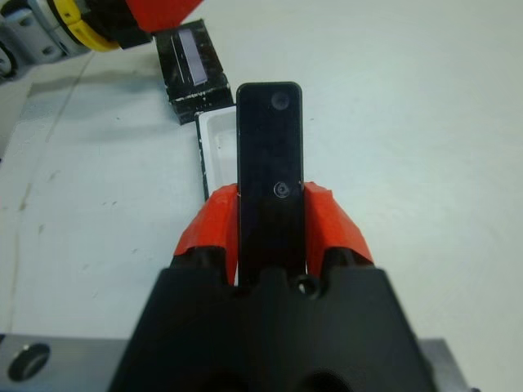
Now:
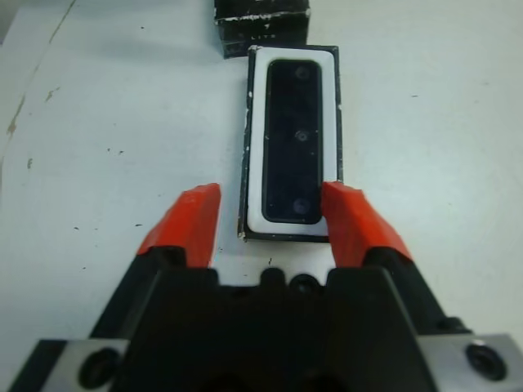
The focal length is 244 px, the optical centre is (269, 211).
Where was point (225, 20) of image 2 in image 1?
[175, 100]
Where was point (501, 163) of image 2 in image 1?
[381, 144]
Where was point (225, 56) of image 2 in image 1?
[180, 124]
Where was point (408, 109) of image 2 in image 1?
[311, 128]
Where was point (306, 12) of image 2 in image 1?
[227, 86]
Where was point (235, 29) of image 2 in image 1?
[184, 105]
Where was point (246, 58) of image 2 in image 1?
[194, 121]
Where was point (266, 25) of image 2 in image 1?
[204, 98]
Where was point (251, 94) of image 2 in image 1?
[201, 140]
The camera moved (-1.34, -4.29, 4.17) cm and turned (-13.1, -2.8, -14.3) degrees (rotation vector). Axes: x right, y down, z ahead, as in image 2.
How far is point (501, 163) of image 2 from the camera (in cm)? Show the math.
Match in image 1: (381, 144)
Lens distortion: small
Corrected for the turn = (381, 144) rotated by (13.1, 2.8, 14.3) degrees = (428, 113)
Shift in x = 428 - 501 = -73 px
Pixels from centre = 428 - 269 = 159 px
Depth = (focal length * move right - pixels from centre * move ahead) / shift = (244 * (-1.34) - 159 * 4.17) / (-73) = (-326.96 - 663.03) / (-73) = -989.99 / (-73) = 13.6 cm
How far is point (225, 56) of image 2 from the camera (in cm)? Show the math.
Match in image 1: (180, 124)
Lens distortion: small
Corrected for the turn = (180, 124) rotated by (13.1, 2.8, 14.3) degrees = (217, 36)
Shift in y = 36 - 56 = -20 px
Pixels from centre = 36 - 211 = -175 px
Depth = (focal length * move down - pixels from centre * move ahead) / shift = (244 * (-4.29) - (-175) * 4.17) / (-20) = (-1046.76 - (-729.75)) / (-20) = -317.01 / (-20) = 15.9 cm
